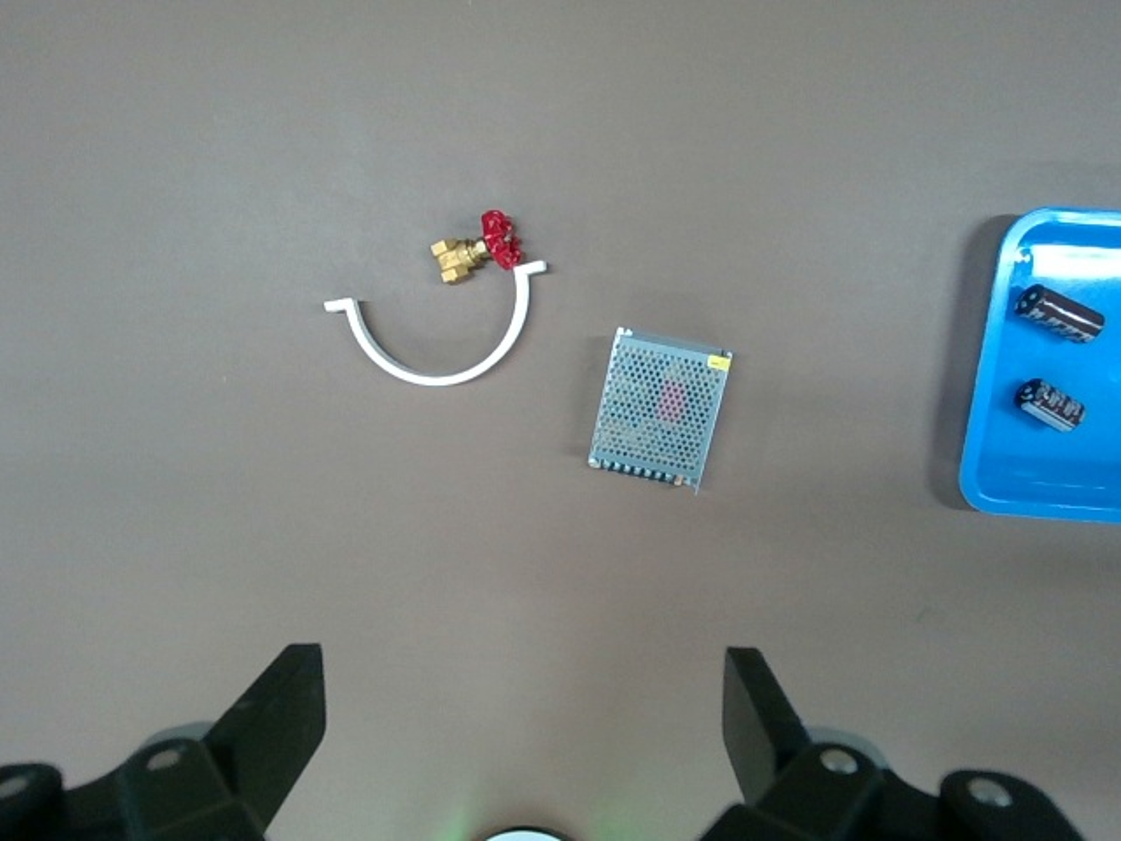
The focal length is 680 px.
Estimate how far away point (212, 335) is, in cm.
63.1
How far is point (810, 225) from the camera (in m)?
0.593
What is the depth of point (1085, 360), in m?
0.601
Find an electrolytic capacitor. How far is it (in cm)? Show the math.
Pixel: (1037, 395)
Opposite edges: (1020, 387), (1080, 423)
Size in pixels = sqrt((1080 - 1020)^2 + (423 - 387)^2) = 70 px
True size: about 6.0 cm
Depth = focal length * true size / size in pixels = 680 * 6.0 / 70 = 58.3 cm
